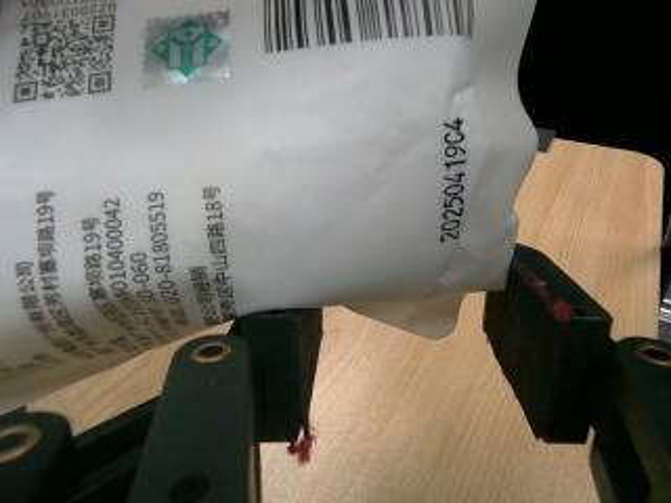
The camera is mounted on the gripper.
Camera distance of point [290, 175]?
6.9 centimeters
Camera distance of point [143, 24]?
8.3 centimeters
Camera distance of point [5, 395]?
9.2 centimeters
